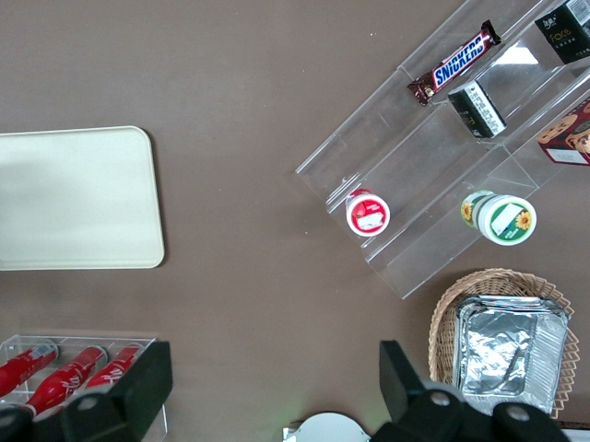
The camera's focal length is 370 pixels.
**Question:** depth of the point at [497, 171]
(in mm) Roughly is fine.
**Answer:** 556 mm

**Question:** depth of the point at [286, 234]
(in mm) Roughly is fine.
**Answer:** 619 mm

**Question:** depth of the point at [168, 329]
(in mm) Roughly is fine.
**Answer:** 685 mm

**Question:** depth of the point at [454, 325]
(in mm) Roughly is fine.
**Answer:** 601 mm

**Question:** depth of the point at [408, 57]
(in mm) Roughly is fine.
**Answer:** 542 mm

